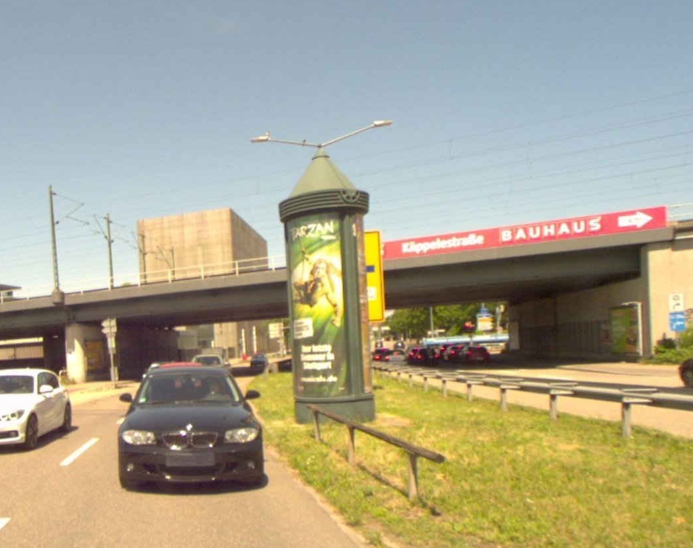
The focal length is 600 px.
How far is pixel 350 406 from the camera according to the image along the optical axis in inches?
452

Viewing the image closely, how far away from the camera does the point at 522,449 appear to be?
9778 mm

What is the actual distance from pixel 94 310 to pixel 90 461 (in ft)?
125

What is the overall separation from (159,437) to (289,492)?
1.78m

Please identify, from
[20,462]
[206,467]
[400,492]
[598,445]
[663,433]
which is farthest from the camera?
[663,433]

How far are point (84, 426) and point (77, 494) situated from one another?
7.69 m

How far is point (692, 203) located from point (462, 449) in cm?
3074

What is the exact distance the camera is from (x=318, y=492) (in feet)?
21.7

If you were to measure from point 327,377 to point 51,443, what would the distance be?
5594 millimetres

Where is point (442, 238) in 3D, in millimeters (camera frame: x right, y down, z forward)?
(4796, -1842, 38352)

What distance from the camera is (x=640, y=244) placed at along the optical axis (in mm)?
38934

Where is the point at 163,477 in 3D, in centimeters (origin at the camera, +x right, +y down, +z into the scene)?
(-180, 204, 571)

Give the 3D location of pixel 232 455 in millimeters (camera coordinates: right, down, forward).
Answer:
(-1231, 1983, 6476)

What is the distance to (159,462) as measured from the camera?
6.13m

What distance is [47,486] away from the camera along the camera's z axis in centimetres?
694

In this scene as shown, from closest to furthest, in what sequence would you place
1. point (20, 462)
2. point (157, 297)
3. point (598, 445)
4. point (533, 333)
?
point (20, 462), point (598, 445), point (157, 297), point (533, 333)

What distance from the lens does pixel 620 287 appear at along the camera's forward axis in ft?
134

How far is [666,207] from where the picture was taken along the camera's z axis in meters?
36.9

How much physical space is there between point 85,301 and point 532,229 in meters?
28.6

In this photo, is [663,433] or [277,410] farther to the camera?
[277,410]

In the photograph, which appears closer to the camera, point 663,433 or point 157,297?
point 663,433

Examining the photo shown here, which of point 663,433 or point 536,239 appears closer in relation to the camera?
point 663,433

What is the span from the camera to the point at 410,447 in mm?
9792
